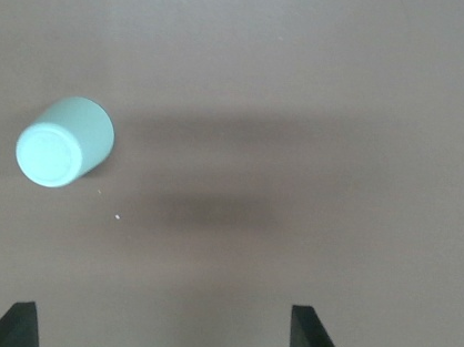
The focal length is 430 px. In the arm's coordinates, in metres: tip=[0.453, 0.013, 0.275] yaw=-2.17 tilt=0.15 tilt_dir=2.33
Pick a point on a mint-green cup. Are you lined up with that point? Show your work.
Mint-green cup: at (64, 141)
Spot straight below the gripper: (191, 146)
Gap right in the image: about -0.101 m
Gap up in the image: about 0.025 m
Image right, in the arm's axes = (cos(yaw), sin(yaw)) = (cos(-2.17), sin(-2.17)) = (-0.564, -0.826)
Image up, in the arm's axes = (-sin(yaw), cos(yaw)) = (0.826, -0.564)
Move = gap right * image right + gap up * image up = -0.101 * (-0.564, -0.826) + 0.025 * (0.826, -0.564) = (0.078, 0.069) m
Goal = tip + move = (0.453, 0.013) + (0.078, 0.069) = (0.531, 0.082) m
Length of the move = sqrt(0.078^2 + 0.069^2) = 0.104 m
Lined up (within 0.02 m)? 0.104 >= 0.02, so no
